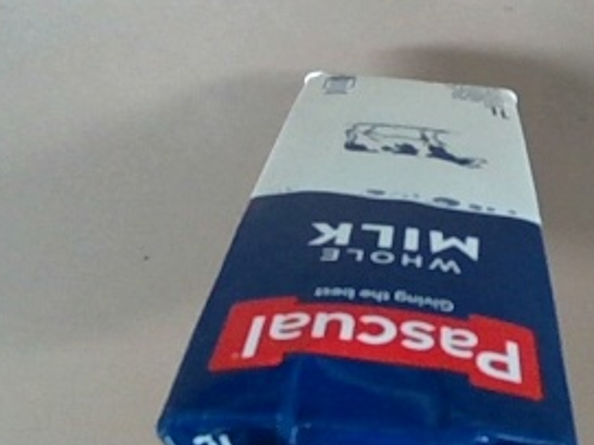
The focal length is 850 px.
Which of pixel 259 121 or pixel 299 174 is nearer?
pixel 299 174

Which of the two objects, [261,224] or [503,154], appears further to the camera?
[503,154]

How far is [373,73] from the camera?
371mm

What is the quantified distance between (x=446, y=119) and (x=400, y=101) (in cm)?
2.0

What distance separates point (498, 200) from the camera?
0.206 m

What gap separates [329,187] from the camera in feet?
0.684

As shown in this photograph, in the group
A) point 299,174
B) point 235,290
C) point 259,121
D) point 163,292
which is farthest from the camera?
point 163,292

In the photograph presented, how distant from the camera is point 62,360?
18.15 inches

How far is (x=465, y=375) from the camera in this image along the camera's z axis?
0.474 ft

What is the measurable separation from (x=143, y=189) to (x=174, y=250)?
33 millimetres

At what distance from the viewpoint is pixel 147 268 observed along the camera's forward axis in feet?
1.410

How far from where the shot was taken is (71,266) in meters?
0.438

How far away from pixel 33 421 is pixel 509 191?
350 mm

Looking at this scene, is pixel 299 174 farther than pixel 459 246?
Yes

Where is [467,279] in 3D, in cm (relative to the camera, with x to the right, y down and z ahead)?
(3.5, 1.2, 17.1)

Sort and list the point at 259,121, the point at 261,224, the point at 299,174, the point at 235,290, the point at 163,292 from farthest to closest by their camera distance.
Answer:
the point at 163,292
the point at 259,121
the point at 299,174
the point at 261,224
the point at 235,290

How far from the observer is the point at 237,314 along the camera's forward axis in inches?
6.34

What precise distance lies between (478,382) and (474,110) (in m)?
0.142

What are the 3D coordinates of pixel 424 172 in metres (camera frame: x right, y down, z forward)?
(0.033, -0.013, 0.218)

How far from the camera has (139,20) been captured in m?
0.383

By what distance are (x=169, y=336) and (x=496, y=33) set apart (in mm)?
221

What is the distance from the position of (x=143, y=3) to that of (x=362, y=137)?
0.581 feet

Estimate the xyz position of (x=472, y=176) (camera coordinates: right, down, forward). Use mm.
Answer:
(46, -12, 219)
